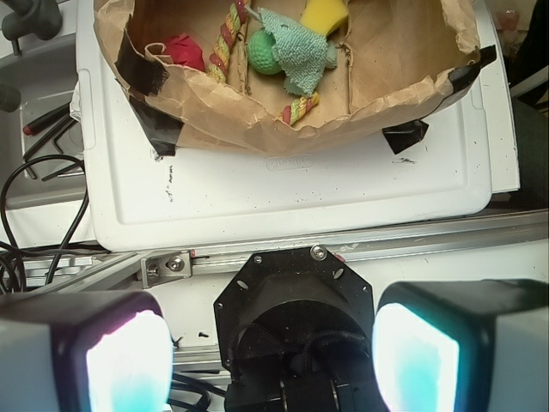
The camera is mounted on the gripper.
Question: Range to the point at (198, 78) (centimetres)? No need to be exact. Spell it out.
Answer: Fifteen centimetres.

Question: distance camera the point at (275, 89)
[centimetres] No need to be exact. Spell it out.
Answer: Twenty-seven centimetres.

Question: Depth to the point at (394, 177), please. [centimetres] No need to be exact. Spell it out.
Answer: Twenty-nine centimetres.

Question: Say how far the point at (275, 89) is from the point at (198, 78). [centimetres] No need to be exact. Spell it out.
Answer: Fourteen centimetres.

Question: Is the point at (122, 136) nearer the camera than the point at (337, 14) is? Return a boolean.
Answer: False

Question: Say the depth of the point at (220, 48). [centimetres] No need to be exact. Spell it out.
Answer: Twenty-six centimetres.

